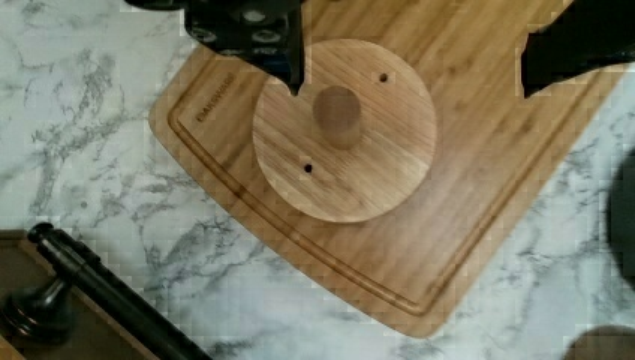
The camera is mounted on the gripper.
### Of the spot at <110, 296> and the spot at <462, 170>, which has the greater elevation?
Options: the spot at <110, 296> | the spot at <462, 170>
the spot at <110, 296>

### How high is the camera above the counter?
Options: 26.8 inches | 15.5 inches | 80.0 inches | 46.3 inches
15.5 inches

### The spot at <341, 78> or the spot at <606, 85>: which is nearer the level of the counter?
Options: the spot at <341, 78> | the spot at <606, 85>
the spot at <606, 85>

